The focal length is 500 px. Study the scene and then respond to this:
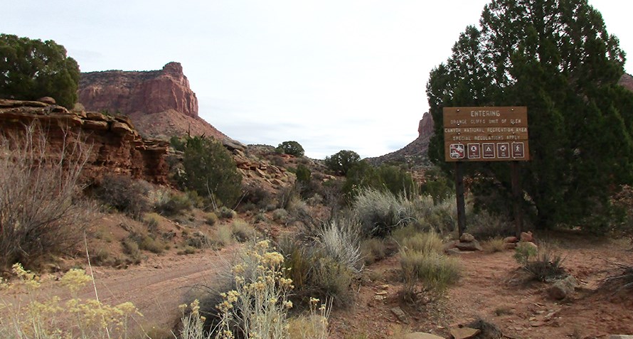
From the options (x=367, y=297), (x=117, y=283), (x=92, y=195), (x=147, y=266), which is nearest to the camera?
(x=367, y=297)

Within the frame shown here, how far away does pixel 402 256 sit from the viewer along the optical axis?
7.93m

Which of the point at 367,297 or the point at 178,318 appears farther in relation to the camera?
the point at 367,297

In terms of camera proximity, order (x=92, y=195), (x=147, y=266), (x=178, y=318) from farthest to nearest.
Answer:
(x=92, y=195) → (x=147, y=266) → (x=178, y=318)

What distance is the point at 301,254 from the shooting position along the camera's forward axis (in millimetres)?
6426

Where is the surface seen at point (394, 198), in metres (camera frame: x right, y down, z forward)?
(2.02, 0.76, 13.01)

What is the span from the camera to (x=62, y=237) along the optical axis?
11111 mm

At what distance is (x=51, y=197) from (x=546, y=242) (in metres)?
10.7

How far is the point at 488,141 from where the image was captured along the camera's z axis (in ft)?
38.6

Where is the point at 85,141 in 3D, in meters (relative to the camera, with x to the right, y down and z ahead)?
(-8.15, -1.01, 17.70)

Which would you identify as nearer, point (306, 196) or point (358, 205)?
point (358, 205)

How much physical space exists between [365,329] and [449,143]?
7357 mm

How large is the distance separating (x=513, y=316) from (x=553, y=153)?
7909 millimetres

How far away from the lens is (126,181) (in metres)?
18.4

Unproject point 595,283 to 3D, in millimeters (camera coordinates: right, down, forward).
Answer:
(3832, 1562, 6882)

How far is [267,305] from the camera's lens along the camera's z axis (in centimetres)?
297

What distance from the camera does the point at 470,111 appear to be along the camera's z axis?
11868mm

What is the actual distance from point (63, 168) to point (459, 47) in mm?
12937

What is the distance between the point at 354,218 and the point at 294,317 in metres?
5.42

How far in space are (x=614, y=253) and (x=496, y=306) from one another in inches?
233

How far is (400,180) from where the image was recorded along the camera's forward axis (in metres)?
18.6

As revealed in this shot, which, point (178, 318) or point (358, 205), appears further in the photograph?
point (358, 205)

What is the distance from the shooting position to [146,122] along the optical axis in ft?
211
